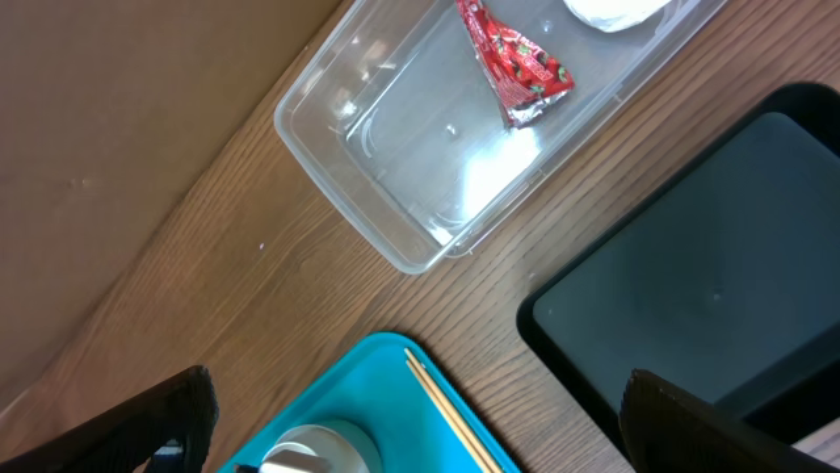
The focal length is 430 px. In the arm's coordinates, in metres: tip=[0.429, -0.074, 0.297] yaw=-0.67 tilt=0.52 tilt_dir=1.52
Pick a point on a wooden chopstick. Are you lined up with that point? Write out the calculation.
Wooden chopstick: at (474, 448)
Spot straight below the gripper: (525, 268)
Error right in the picture ≈ -0.044 m
Error up in the picture ≈ -0.170 m
Picture right, in the arm's axes = (cos(yaw), sin(yaw)) = (cos(-0.67), sin(-0.67)) = (0.784, -0.621)
Picture up, in the arm's axes = (-sin(yaw), cos(yaw)) = (0.621, 0.784)
Move = error right × picture right + error up × picture up = -0.044 × (0.784, -0.621) + (-0.170) × (0.621, 0.784) = (-0.140, -0.106) m
Goal = tip + move = (0.429, -0.074) + (-0.140, -0.106) = (0.289, -0.180) m
Distance to move = √((-0.140)² + (-0.106)²) = 0.176 m
Lined up (within 0.02 m)? 0.176 ≥ 0.02, so no
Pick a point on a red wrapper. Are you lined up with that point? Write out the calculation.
Red wrapper: at (529, 78)
Spot straight below the gripper: (525, 268)
Error right in the picture ≈ 0.004 m
Error up in the picture ≈ 0.164 m
Picture right, in the arm's axes = (cos(yaw), sin(yaw)) = (cos(-0.67), sin(-0.67)) = (0.784, -0.621)
Picture up, in the arm's axes = (-sin(yaw), cos(yaw)) = (0.621, 0.784)
Move = error right × picture right + error up × picture up = 0.004 × (0.784, -0.621) + 0.164 × (0.621, 0.784) = (0.105, 0.126) m
Goal = tip + move = (0.429, -0.074) + (0.105, 0.126) = (0.534, 0.052) m
Distance to move = √(0.105² + 0.126²) = 0.164 m
Lined up (within 0.02 m)? 0.164 ≥ 0.02, so no
